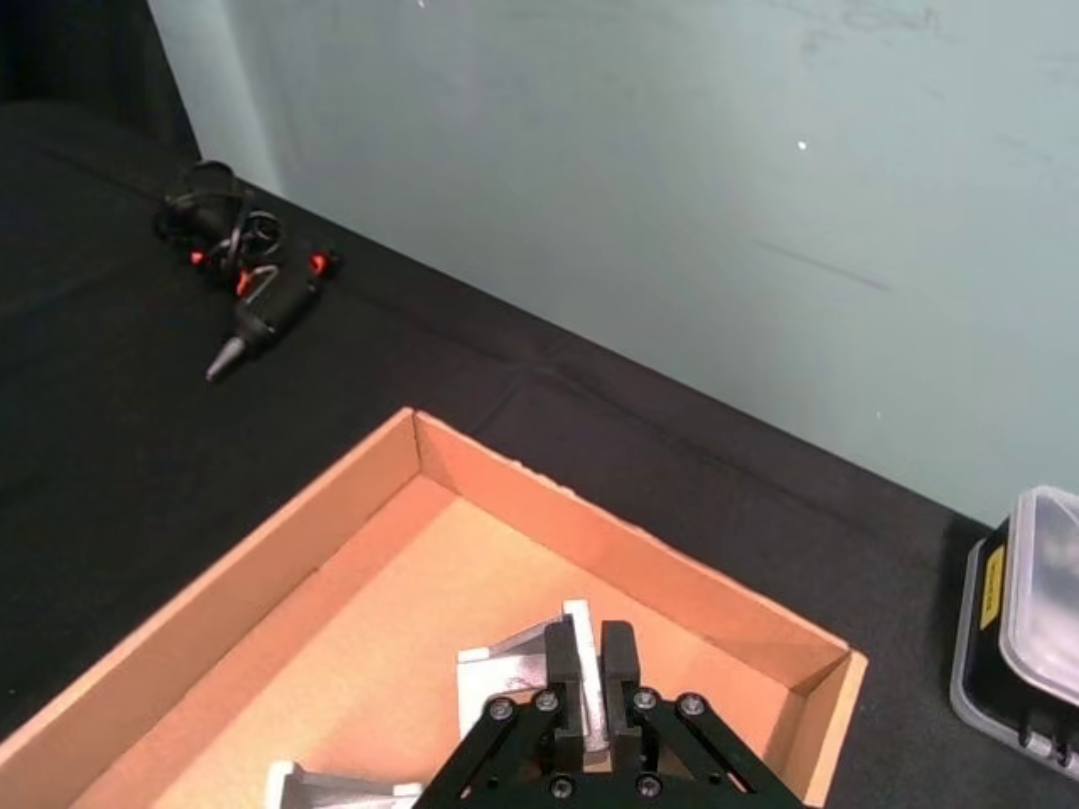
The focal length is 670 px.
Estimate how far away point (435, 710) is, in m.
0.235
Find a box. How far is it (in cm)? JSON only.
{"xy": [1017, 656], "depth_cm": 21.6}
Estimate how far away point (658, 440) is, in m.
0.337
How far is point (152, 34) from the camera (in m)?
0.734
